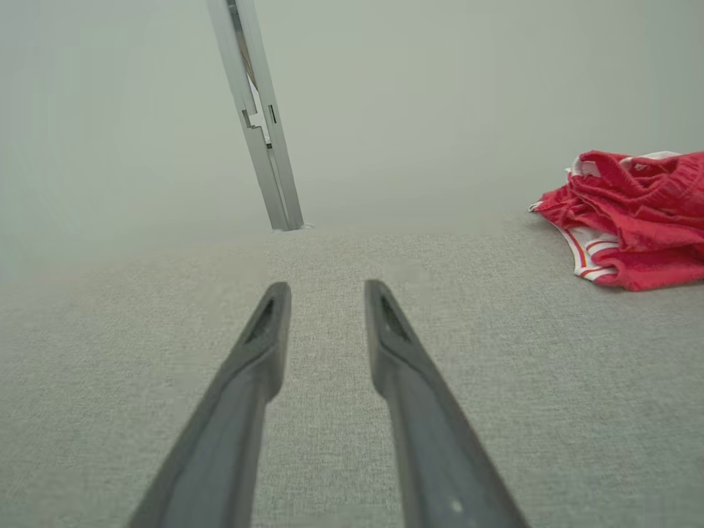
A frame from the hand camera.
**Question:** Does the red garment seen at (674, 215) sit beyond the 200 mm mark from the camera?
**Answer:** yes

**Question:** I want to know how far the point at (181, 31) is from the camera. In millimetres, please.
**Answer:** 621 mm

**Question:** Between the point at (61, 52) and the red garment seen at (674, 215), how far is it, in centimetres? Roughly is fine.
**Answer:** 95 cm

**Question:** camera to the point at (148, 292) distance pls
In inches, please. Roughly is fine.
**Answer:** 15 in

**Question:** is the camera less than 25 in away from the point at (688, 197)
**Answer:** yes

